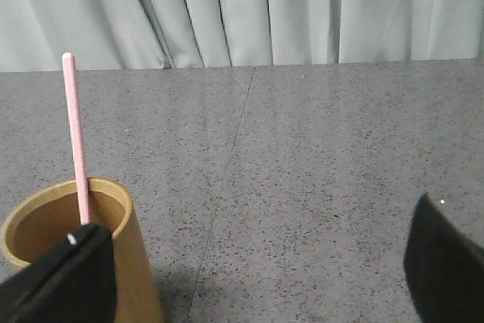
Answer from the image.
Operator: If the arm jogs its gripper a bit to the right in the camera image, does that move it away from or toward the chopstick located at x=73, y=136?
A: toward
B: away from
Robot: B
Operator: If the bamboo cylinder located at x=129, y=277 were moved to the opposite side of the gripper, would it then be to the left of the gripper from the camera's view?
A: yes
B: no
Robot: B
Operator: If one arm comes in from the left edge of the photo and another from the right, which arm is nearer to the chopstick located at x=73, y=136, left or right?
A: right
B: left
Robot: B
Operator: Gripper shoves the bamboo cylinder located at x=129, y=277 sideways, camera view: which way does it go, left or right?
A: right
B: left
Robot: B
